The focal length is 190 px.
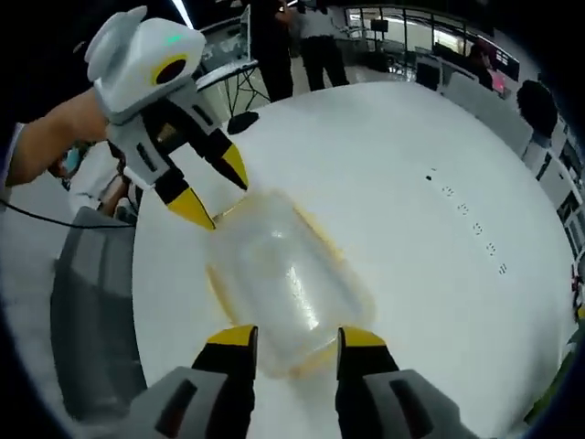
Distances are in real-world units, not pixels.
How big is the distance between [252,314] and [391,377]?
0.19 metres

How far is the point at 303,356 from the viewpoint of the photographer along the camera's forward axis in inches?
7.07

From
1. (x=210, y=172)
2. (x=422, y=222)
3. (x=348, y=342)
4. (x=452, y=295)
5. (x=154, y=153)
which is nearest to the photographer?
(x=348, y=342)

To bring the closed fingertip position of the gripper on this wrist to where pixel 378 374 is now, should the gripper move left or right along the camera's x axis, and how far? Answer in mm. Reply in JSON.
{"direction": "right", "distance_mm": 22}

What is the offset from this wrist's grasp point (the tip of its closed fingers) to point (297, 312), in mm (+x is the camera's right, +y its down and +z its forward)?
(-7, 35, 79)

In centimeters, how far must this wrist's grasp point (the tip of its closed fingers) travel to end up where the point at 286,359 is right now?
10.2

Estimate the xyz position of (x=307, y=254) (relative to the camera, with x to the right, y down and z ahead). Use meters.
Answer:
(0.017, 0.027, 0.241)

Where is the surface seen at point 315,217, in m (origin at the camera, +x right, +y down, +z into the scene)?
(0.030, -0.022, 0.266)

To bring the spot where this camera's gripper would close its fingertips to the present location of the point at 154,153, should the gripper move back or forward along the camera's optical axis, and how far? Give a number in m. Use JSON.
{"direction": "back", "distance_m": 0.020}

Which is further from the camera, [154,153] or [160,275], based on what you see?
[160,275]

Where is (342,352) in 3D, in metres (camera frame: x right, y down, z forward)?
(0.024, 0.060, 0.081)

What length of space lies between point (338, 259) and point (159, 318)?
0.28m

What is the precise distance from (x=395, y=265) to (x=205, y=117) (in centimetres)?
26.0

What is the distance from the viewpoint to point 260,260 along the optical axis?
0.816 ft

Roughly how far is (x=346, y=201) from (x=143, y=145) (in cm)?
25.5

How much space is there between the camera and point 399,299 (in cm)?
19.0

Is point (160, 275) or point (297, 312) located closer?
point (297, 312)

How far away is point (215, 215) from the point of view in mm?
303

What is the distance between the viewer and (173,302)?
0.24 meters

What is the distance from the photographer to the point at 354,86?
0.53 meters

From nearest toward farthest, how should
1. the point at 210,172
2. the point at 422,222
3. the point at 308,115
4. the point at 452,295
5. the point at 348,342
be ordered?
1. the point at 348,342
2. the point at 452,295
3. the point at 422,222
4. the point at 210,172
5. the point at 308,115

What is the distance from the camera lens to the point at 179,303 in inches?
9.27

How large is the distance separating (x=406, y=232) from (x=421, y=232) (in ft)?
0.08

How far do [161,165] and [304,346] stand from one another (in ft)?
0.72

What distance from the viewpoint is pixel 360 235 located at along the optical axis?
0.787ft

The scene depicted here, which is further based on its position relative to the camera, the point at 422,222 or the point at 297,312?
the point at 422,222

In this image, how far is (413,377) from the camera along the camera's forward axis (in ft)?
0.15
